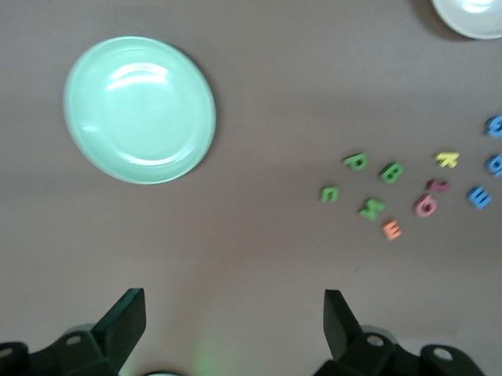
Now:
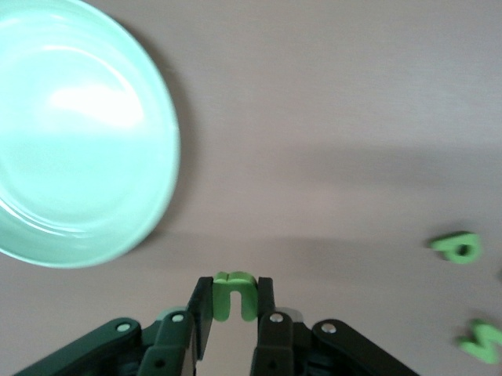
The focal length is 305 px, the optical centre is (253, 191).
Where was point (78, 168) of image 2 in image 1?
[156, 130]
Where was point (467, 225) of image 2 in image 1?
[362, 149]
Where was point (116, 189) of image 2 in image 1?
[178, 140]
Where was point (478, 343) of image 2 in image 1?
[367, 209]
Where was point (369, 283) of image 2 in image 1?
[313, 183]
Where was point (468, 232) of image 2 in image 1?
[362, 152]
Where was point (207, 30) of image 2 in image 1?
[224, 52]
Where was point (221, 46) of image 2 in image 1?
[232, 60]
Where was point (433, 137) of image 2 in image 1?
[342, 105]
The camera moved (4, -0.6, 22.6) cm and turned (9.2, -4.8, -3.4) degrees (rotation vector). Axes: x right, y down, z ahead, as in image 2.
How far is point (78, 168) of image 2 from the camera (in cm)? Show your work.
In image 1: (156, 130)
Lens distortion: small
Corrected for the turn = (156, 130) rotated by (-9.2, 4.8, 3.4) degrees = (187, 176)
Disparity in x = 187 - 78 = 109 px
Pixels from centre = 187 - 253 = -66 px
Depth = (focal length * move right - pixels from centre * move ahead) / disparity = (305 * 4 - (-66) * 22.6) / 109 = (1220 - (-1491.6)) / 109 = 2711.6 / 109 = 24.9 cm
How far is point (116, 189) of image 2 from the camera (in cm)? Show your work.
In image 1: (178, 140)
Lens distortion: small
Corrected for the turn = (178, 140) rotated by (-9.2, 4.8, 3.4) degrees = (207, 186)
Disparity in x = 207 - 116 = 91 px
Pixels from centre = 207 - 253 = -46 px
Depth = (focal length * move right - pixels from centre * move ahead) / disparity = (305 * 4 - (-46) * 22.6) / 91 = (1220 - (-1039.6)) / 91 = 2259.6 / 91 = 24.8 cm
